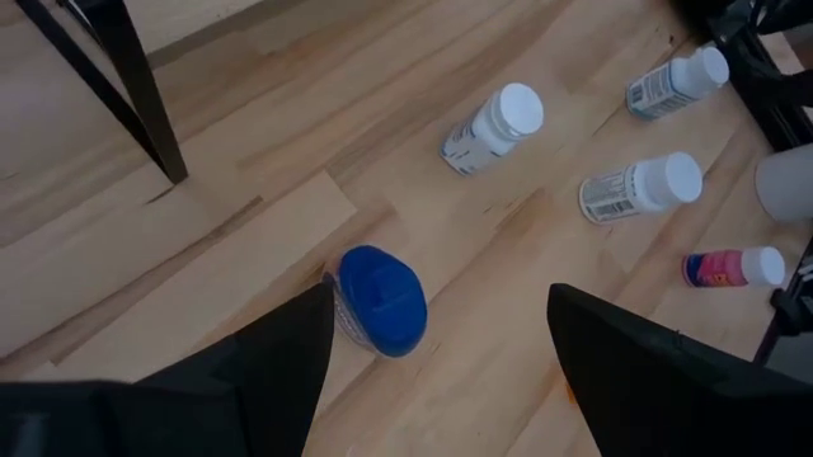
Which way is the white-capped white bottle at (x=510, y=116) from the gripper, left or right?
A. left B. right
B. right

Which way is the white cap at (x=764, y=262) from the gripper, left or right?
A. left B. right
B. right

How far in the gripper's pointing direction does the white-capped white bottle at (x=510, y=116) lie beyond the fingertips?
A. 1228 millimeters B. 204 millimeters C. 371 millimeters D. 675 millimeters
B. 204 millimeters

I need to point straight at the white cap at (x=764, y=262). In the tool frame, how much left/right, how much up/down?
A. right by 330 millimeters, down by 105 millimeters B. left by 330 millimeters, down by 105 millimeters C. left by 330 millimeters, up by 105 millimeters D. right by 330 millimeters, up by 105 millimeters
A. right by 330 millimeters, down by 105 millimeters

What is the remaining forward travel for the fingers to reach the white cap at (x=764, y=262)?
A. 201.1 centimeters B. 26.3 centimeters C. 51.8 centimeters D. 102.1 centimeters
B. 26.3 centimeters

